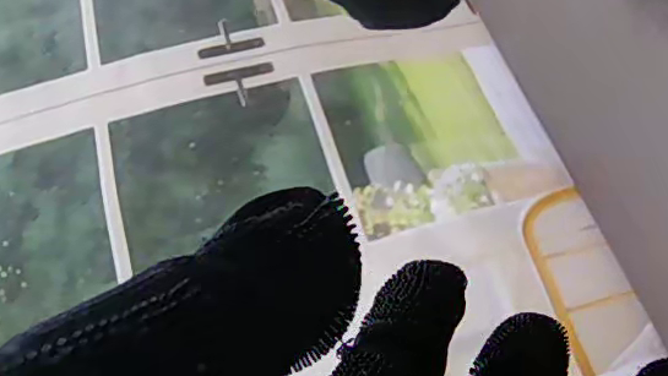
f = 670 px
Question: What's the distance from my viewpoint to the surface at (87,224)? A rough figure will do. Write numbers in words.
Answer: Fifty-nine centimetres.

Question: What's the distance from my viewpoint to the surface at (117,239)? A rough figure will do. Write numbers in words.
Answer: Fifty-eight centimetres.

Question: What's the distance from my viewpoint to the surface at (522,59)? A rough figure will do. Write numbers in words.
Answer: Sixty-two centimetres.

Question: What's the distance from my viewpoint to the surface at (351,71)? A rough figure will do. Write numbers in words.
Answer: Sixty-six centimetres.

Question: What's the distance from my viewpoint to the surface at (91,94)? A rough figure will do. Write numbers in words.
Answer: Sixty-six centimetres.

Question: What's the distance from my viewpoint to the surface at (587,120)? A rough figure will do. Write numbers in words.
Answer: Fifty-two centimetres.

